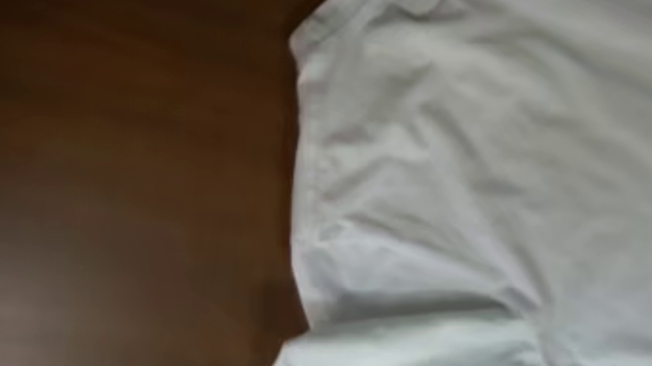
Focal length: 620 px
distance camera to the spot at x=23, y=279 (inches) = 16.6
the spot at x=489, y=161 depth value (inches) = 15.3
the spot at x=576, y=191 camera distance (inches) = 15.2
viewer distance to the spot at x=288, y=8 (inches) = 15.3
the spot at x=264, y=178 range from camera (inches) = 15.8
the spot at x=27, y=296 distance from lens (inches) = 16.7
